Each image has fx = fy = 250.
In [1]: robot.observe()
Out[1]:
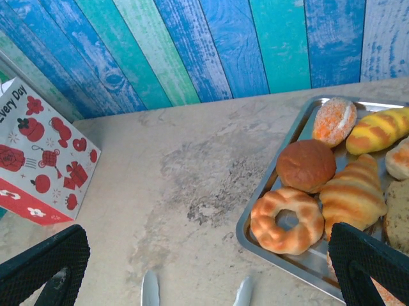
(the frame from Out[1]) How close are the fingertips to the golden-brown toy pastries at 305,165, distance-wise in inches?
12.9 inches.
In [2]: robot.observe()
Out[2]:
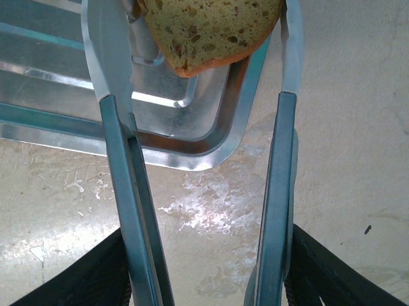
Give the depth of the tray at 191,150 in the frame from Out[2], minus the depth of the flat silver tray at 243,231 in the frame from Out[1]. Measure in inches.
-8.5 inches.
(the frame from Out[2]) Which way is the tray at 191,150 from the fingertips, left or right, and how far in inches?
Left 0.5 inches.
